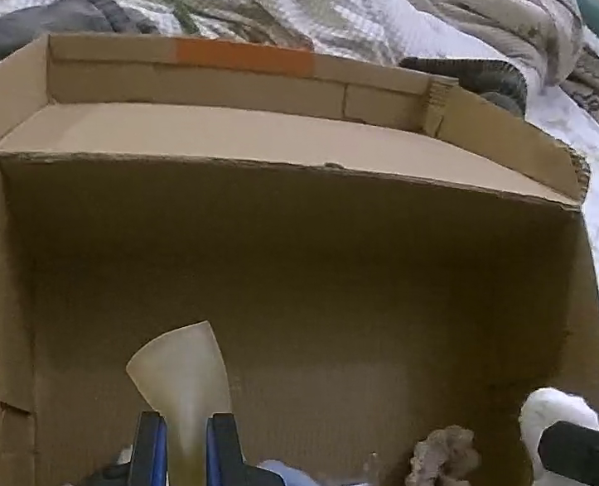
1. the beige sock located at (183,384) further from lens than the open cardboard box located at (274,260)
nope
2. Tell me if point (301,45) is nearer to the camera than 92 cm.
yep
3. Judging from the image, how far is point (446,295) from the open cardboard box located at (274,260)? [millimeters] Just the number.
119
